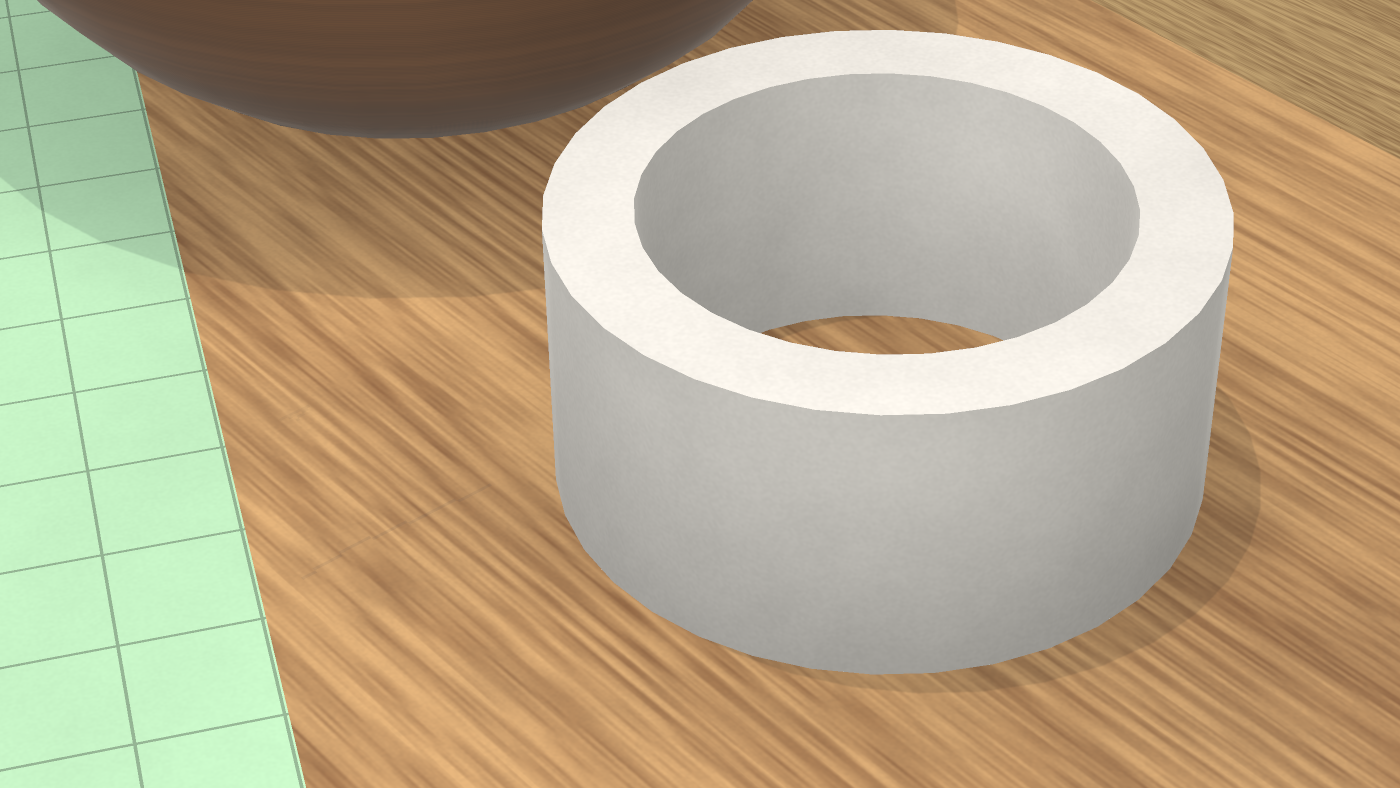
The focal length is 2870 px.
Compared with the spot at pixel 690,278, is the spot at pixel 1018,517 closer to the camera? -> Yes
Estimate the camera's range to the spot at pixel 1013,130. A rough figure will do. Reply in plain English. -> Approximately 18 in.
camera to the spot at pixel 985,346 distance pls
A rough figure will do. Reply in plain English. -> 16 in or so.
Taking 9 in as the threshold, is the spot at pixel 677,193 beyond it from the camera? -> Yes
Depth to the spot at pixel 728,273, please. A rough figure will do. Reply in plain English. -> Roughly 19 in from the viewpoint.
